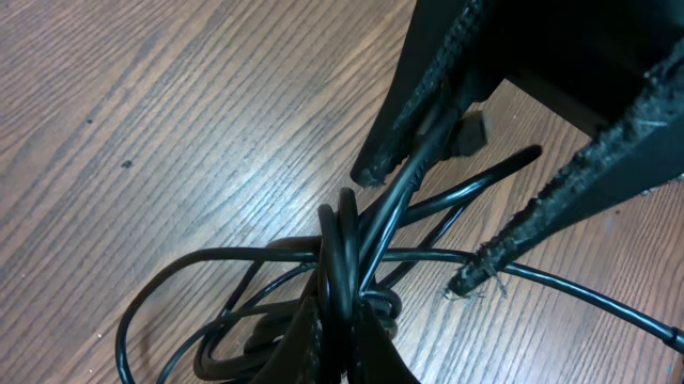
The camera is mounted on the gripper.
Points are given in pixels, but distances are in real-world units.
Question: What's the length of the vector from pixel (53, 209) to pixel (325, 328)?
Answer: Roughly 23.0 cm

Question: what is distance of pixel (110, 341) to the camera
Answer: Roughly 20.9 cm

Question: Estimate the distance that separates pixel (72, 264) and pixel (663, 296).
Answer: Roughly 44.5 cm

